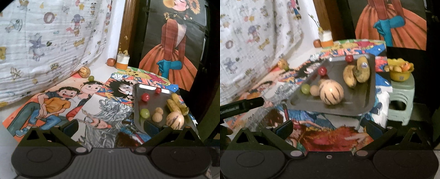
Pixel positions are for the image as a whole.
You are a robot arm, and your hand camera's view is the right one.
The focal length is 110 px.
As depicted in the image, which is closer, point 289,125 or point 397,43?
point 289,125

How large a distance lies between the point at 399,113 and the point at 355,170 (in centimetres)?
82.5

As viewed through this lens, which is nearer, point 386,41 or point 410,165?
point 410,165

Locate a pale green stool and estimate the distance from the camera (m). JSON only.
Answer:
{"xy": [402, 98], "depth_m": 0.638}

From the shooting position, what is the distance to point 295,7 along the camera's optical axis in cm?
53.7

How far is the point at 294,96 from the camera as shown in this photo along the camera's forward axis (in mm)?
275

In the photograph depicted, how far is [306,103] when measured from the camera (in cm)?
25.6

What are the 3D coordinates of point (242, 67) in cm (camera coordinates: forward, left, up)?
(33.9, 34.5, 9.1)

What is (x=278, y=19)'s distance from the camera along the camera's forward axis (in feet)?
1.492

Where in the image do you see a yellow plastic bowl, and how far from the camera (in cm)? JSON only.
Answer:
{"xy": [400, 76], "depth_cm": 58.4}

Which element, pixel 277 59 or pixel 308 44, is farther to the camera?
pixel 308 44

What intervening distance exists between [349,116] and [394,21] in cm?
78.7

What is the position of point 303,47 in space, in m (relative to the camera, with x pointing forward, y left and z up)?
(0.670, 0.166, 0.265)

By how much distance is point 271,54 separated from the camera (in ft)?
1.491

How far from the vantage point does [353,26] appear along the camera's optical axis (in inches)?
30.41

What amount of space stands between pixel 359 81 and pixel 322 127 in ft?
0.410

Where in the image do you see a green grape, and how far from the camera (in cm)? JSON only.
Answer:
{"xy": [305, 88], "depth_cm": 28.1}

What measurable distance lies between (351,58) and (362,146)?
1.005 ft

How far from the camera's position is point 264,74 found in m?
0.444

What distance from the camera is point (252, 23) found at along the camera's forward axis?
0.328 m
